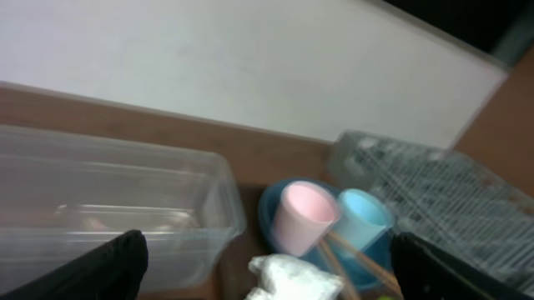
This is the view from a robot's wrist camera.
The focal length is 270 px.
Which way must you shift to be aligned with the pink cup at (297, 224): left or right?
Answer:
right
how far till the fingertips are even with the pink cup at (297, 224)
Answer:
18.6 cm
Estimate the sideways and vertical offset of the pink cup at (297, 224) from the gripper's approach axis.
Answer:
right by 3.5 cm, then down by 15.4 cm
